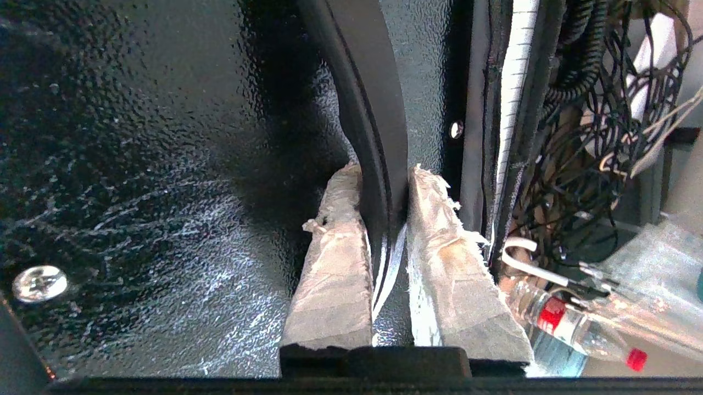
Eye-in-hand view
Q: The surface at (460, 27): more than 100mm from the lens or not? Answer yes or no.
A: yes
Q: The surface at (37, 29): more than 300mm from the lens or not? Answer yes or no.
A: no
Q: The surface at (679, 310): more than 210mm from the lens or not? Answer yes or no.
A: yes
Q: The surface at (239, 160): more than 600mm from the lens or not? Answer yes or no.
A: no
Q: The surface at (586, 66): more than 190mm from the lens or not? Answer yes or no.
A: yes
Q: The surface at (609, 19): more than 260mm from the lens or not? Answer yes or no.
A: yes
